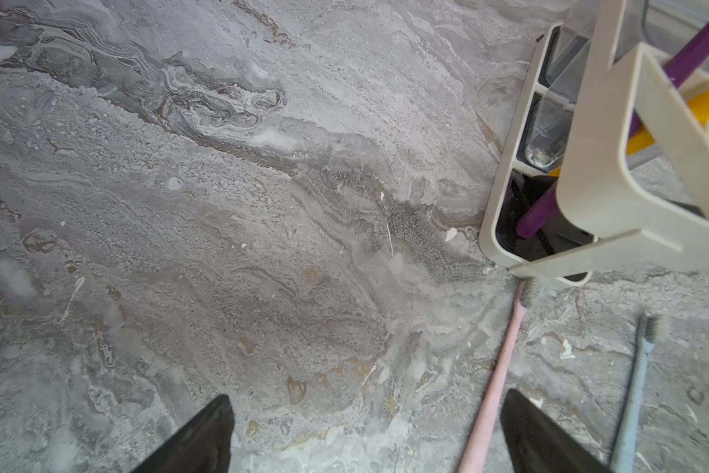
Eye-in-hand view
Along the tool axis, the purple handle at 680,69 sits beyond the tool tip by 3.0 in.
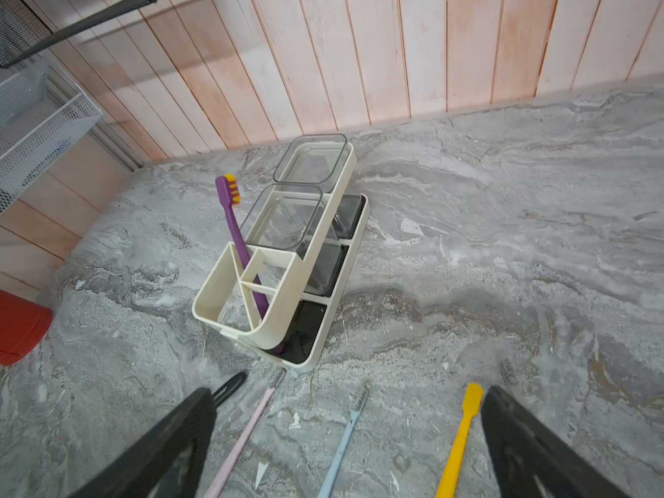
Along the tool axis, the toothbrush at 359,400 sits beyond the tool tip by 4.5 in.
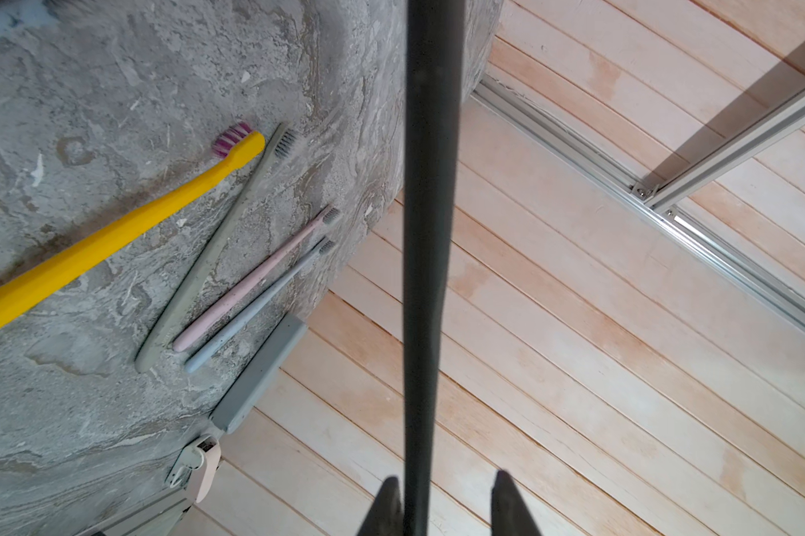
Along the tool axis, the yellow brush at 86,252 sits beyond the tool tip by 3.5 in.
